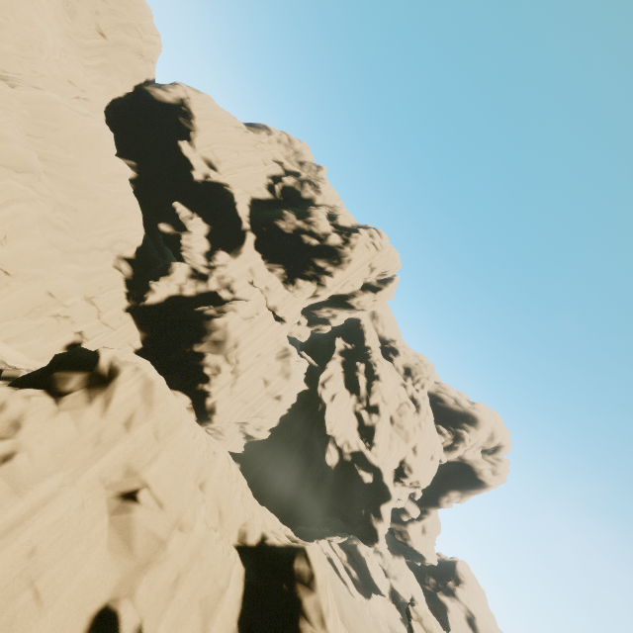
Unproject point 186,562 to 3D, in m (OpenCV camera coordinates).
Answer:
(-2.97, 5.62, 7.24)

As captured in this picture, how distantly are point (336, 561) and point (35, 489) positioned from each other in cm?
7248

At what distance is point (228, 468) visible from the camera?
10.2 meters

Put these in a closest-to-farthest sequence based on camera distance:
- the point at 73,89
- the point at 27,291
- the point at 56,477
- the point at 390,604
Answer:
the point at 56,477 → the point at 27,291 → the point at 73,89 → the point at 390,604

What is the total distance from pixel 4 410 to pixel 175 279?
26.6 m

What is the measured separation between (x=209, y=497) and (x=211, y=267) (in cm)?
2839

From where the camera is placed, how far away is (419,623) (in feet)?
116

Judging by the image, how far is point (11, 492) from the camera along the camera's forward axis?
5.97m

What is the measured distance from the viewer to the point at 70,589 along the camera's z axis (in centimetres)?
591

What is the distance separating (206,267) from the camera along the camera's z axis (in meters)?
33.7

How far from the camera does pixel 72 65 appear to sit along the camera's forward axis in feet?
100

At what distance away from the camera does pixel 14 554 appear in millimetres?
5555

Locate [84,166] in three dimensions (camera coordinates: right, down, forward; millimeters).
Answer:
(-19454, -12568, 26547)

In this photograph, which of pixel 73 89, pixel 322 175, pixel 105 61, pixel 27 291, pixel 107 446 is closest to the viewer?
pixel 107 446

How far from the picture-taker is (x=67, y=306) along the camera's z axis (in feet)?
82.6

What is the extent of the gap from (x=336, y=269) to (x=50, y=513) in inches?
1435

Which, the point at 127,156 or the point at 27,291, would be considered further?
the point at 127,156

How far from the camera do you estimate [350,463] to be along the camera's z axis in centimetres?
4122

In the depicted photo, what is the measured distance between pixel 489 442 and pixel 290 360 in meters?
58.3

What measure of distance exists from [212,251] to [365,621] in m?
68.2

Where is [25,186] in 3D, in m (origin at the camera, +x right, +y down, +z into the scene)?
(-17.90, -7.99, 19.45)

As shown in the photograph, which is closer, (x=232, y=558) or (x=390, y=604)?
(x=232, y=558)
